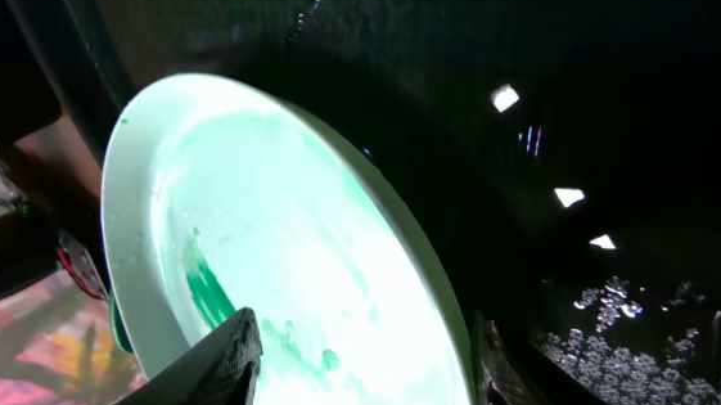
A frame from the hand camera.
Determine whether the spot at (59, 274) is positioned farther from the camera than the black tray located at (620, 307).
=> Yep
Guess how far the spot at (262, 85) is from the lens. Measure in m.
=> 0.134 m
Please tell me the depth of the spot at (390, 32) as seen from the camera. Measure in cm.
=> 9.6 cm
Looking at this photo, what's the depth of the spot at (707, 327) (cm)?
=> 8.3 cm
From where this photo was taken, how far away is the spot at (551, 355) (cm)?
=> 11.0 cm
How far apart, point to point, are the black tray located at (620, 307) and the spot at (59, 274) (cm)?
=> 42.7 cm
